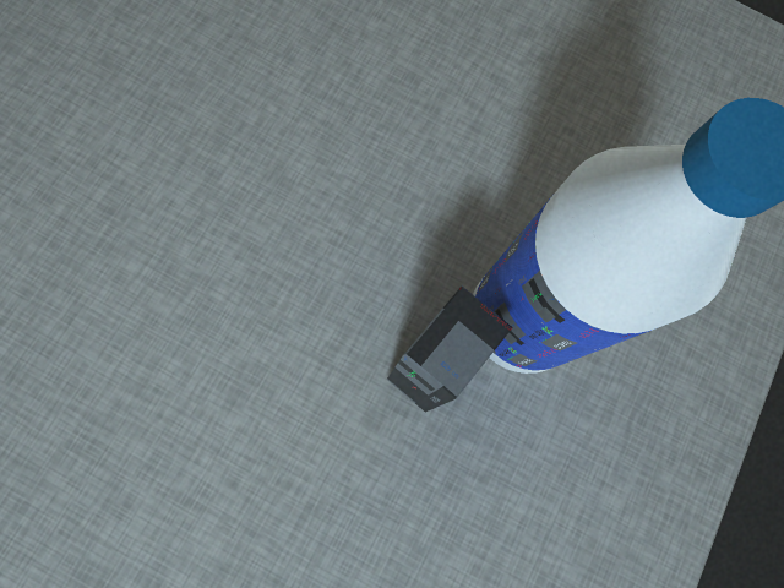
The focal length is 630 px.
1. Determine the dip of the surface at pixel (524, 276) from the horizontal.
around 90°
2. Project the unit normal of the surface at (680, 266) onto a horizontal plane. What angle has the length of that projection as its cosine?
around 26°
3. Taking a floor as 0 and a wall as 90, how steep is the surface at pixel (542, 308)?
around 90°
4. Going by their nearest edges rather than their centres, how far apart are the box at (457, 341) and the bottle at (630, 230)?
around 0.010 metres
